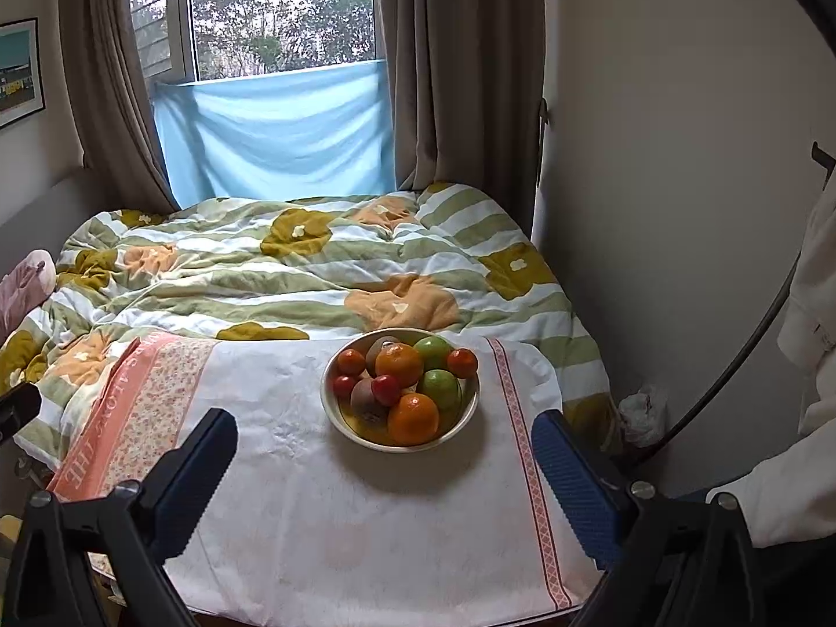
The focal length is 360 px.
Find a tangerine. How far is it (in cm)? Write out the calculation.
Pixel: (398, 360)
Opposite edges: (380, 352), (421, 375)
Size in the image = √((421 − 380)² + (375 − 352)²) = 47 px
Actual size ≈ 5.6 cm
Distance = focal length × actual size / size in the image = 360 × 5.6 / 47 = 42.9 cm
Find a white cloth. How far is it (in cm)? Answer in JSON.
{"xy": [321, 533], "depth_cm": 31.9}
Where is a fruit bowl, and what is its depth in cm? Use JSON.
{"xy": [363, 433], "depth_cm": 40.9}
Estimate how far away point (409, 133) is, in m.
1.232
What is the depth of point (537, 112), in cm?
114.9
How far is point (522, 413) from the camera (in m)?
0.425
